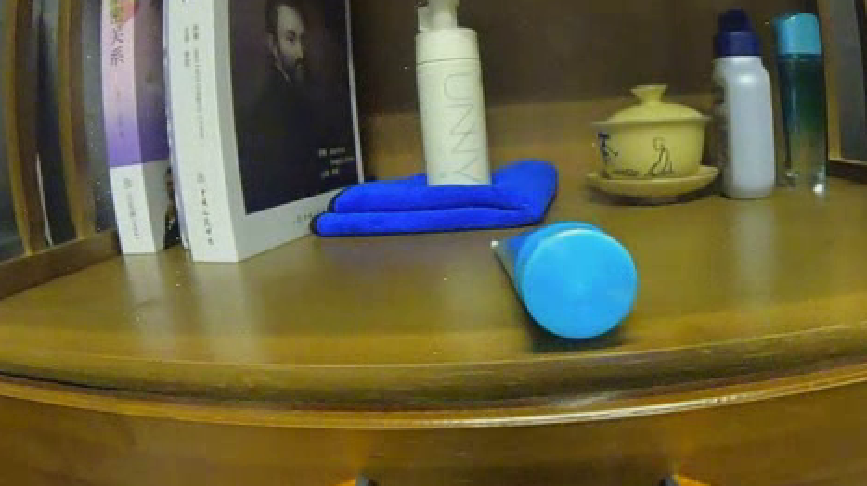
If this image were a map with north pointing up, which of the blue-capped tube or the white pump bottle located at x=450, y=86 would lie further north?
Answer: the white pump bottle
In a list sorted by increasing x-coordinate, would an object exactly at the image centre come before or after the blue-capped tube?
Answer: before
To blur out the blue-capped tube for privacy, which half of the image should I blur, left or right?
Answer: right
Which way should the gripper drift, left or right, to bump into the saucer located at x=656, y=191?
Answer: right
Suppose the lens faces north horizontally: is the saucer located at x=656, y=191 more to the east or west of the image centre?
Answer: east
